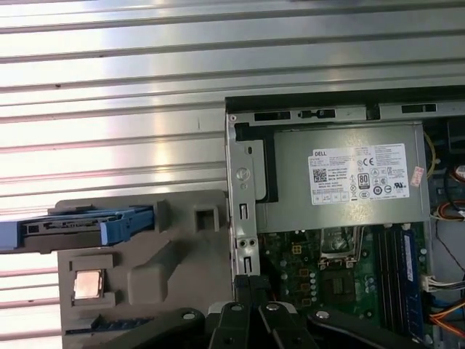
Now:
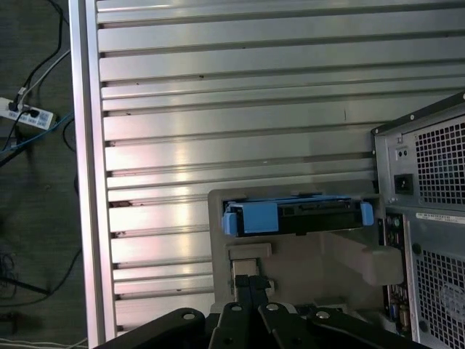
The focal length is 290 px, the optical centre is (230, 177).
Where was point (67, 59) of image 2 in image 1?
hidden
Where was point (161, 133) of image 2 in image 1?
[14, 142]
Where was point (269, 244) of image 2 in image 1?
[110, 256]
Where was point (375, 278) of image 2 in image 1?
[133, 299]
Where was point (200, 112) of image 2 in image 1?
[54, 121]
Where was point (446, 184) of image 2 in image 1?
hidden
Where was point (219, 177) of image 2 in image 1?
[71, 187]
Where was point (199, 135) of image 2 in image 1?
[51, 145]
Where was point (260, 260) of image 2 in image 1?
[106, 271]
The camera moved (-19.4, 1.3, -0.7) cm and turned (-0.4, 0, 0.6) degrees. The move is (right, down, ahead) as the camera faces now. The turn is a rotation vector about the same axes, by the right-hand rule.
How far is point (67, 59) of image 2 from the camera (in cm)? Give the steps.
Same point in image 1: hidden, so can't triangulate
Estimated depth ≈ 123.2 cm
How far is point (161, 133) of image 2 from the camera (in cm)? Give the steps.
Same point in image 1: (14, 142)
Lens distortion: small
Without the rotation = (14, 142) rotated by (0.4, 0, -0.6) degrees = (13, 142)
Parallax in x = 13 - 161 = -148 px
Pixels from centre = 13 - 230 = -217 px
Depth = (focal length · move right - pixels from centre · move ahead) / parallax = (290 · (-19.4) - (-217) · (-0.7)) / (-148) = (-5626 - 151.9) / (-148) = -5777.9 / (-148) = 39.0 cm
